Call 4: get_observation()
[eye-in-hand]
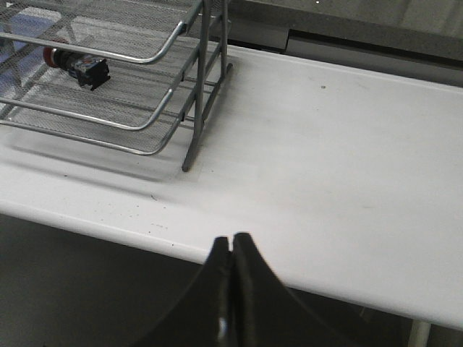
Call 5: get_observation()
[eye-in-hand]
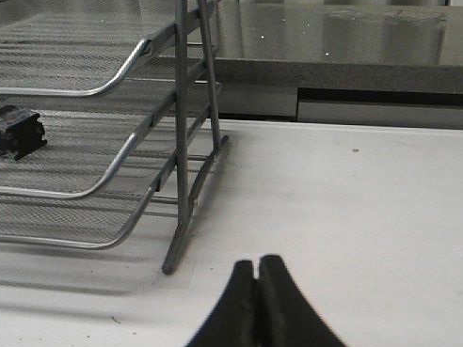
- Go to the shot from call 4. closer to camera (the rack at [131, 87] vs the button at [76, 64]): the button
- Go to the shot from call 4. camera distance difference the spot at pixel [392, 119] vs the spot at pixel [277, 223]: 164 millimetres
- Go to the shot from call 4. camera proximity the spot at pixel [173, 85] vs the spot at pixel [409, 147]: the spot at pixel [173, 85]
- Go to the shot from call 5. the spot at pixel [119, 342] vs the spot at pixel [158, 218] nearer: the spot at pixel [119, 342]
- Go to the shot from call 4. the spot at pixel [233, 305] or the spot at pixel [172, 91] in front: the spot at pixel [233, 305]
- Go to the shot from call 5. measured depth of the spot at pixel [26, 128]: 377 millimetres
